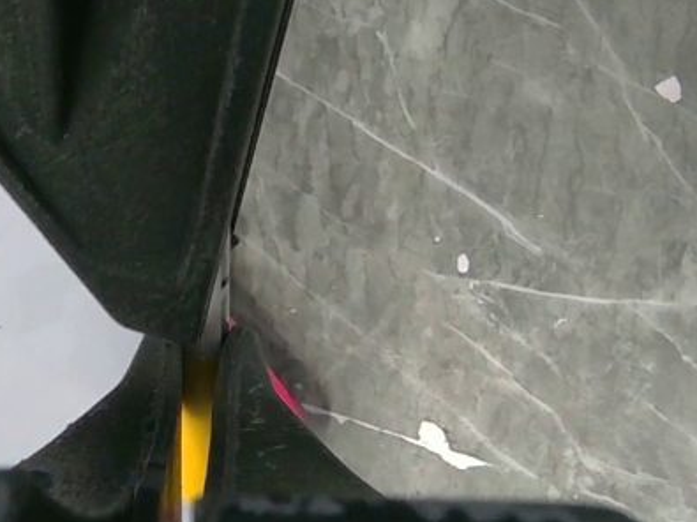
does the spot at pixel 73,62 exceed 3 centimeters in distance from the camera
Reply YES or NO.
Answer: YES
How far is the spot at pixel 336,196 away from the spot at pixel 94,89, in cm? Round it.
Answer: About 27 centimeters
Report the depth value at the spot at pixel 94,89. [cm] Round it.
Answer: About 9 centimeters
For the spot at pixel 214,175 and the spot at pixel 83,378, which is farther from the camera?
Answer: The spot at pixel 83,378
